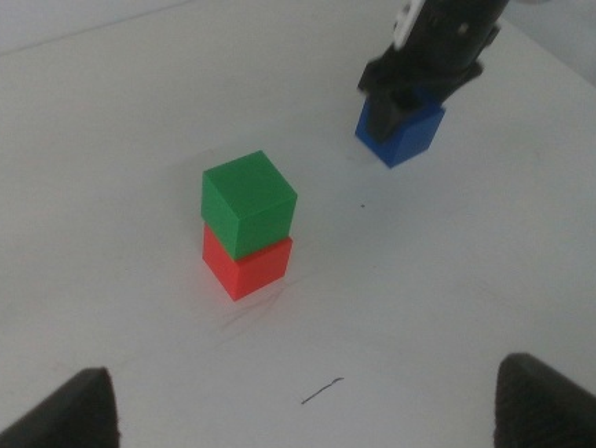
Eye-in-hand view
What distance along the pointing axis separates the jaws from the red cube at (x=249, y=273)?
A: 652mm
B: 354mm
B
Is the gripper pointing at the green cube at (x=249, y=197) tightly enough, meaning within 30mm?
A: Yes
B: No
B
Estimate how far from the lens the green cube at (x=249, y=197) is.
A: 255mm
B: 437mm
B
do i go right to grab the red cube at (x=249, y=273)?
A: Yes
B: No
B
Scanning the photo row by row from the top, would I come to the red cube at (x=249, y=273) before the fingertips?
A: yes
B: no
A
